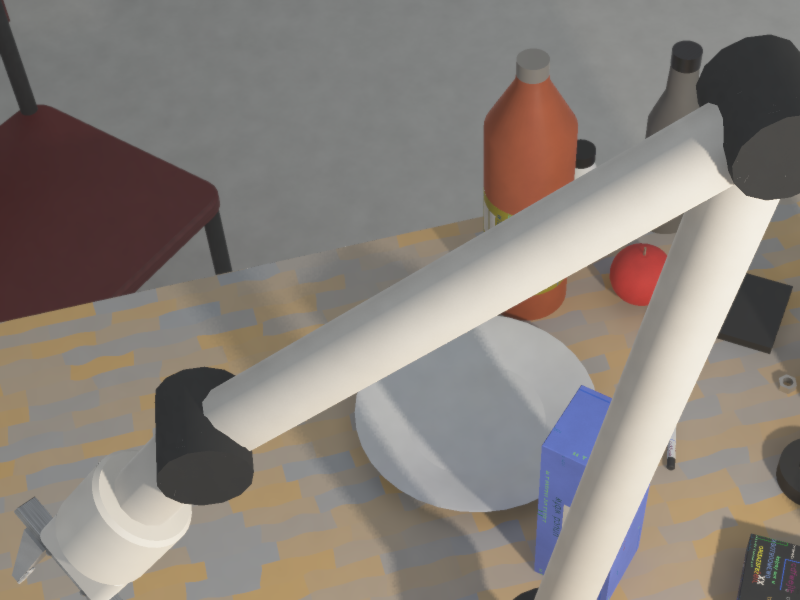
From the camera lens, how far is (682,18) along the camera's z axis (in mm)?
2945

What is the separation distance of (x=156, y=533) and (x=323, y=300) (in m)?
0.629

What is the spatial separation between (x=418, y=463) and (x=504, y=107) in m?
0.346

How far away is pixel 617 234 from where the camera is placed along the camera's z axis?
65.5cm

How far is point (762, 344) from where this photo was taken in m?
1.319

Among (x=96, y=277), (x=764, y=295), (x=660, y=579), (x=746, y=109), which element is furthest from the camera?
(x=96, y=277)

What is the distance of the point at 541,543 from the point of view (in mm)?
1133

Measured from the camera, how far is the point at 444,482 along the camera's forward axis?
1.231 m

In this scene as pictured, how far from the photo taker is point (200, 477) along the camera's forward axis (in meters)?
0.741

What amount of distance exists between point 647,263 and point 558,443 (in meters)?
0.365

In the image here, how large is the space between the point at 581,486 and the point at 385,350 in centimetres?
24.1

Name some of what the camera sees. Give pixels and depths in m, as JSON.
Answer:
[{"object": "nut", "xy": [787, 380], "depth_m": 1.296}]

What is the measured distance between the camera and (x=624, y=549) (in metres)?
1.121

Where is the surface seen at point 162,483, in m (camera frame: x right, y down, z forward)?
(-0.135, 0.104, 0.740)

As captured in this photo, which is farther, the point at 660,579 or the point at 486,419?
the point at 486,419

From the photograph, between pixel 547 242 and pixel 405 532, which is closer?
pixel 547 242

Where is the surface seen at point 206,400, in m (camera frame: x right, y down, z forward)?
(-0.110, 0.057, 0.743)

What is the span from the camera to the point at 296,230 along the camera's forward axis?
2.572 m
